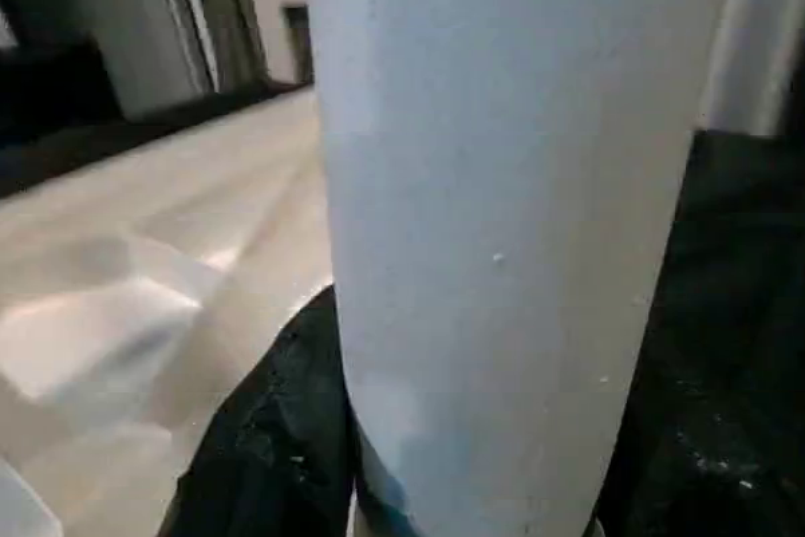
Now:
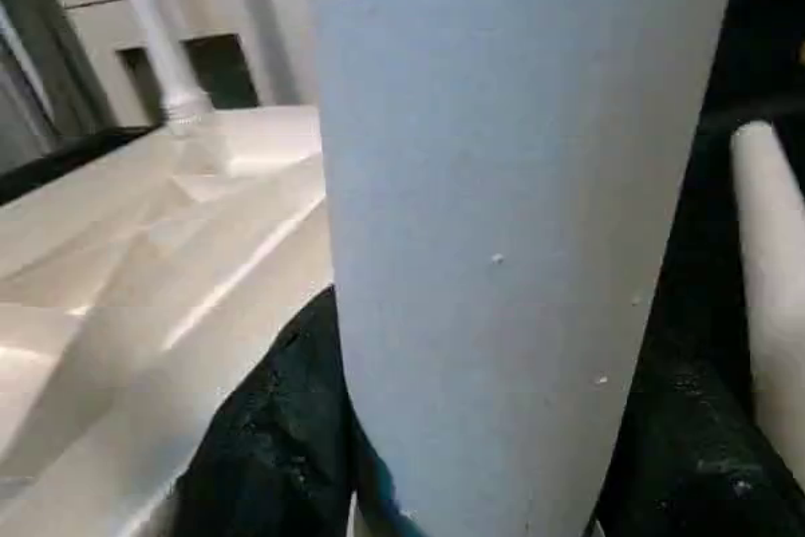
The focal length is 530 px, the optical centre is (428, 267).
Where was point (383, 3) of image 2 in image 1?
moved
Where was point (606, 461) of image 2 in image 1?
on the gripper
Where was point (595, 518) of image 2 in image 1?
on the gripper
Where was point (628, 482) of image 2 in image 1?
on the gripper
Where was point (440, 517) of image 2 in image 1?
moved
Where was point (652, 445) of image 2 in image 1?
on the gripper
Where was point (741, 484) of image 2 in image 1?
on the gripper
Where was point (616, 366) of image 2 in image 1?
on the gripper
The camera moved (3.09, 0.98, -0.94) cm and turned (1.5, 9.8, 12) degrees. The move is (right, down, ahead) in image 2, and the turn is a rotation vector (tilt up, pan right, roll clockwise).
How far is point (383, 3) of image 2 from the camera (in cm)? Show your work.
In image 1: it moved, so can't triangulate
Depth by eye ≈ 4.5 cm
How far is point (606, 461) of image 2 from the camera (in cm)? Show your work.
In image 1: it moves with the camera, so can't triangulate
Depth by eye ≈ 6.9 cm
